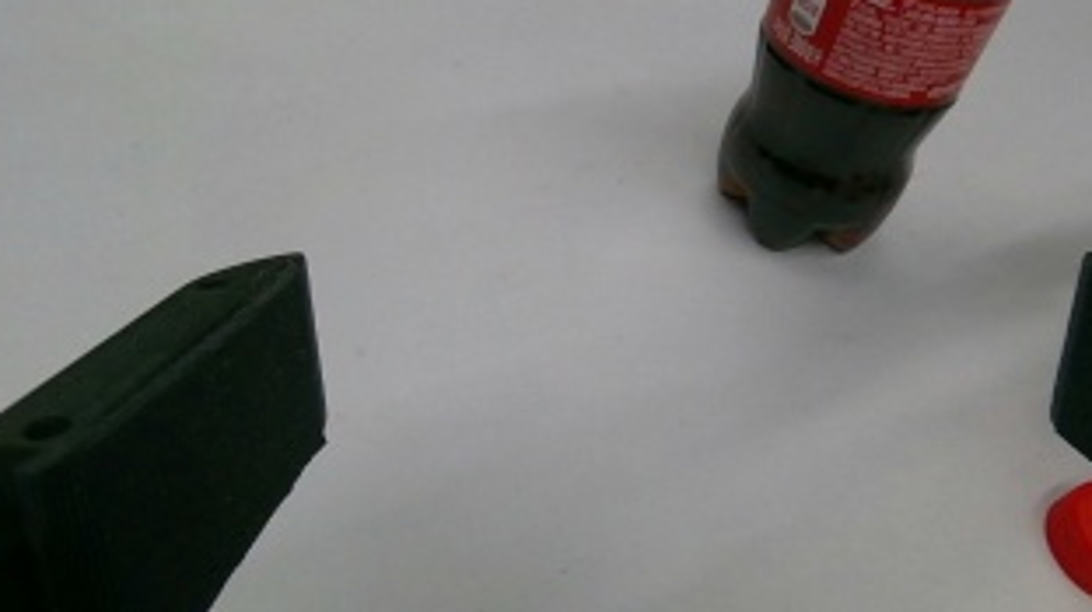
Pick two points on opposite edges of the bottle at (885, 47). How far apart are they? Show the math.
Real size: about 6.0 cm
Edges: (769, 8), (968, 75)
Apparent size = sqrt((968 - 769)^2 + (75 - 8)^2) = 210 px
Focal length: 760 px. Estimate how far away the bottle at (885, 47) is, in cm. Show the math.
Distance from the camera = focal length * real size / apparent size = 760 * 6.0 / 210 = 21.7 cm
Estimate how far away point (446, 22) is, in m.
0.31
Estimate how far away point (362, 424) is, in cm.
18.7
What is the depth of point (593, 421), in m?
0.20
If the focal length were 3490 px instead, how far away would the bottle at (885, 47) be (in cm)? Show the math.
Distance from the camera = focal length * real size / apparent size = 3490 * 6.0 / 210 = 99.7 cm
